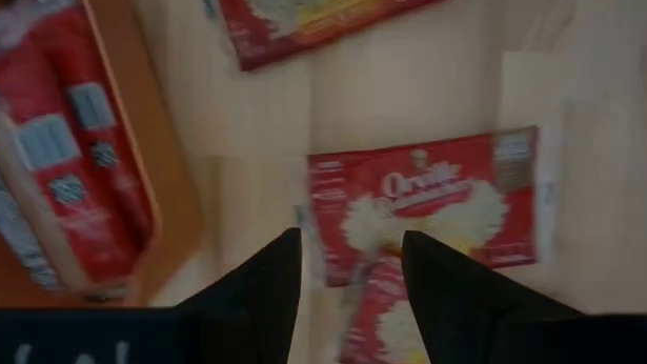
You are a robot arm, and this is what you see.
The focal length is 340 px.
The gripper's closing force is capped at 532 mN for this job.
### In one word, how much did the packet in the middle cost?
Unknown

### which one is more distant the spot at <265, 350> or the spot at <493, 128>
The spot at <493, 128>, by depth.

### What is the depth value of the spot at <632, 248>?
258 mm, roughly.

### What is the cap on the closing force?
The closing force is capped at 532 mN.

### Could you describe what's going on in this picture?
Several red packets with pictures of popcorn lie on a pale wooden surface, and the two dark fingers of a gripper reach in from the bottom. On the left, an orange-brown container holds more red packets. The image is rather dim and blurry.

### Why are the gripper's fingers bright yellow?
They're not yellow; they're black.

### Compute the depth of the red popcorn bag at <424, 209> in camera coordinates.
About 252 mm.

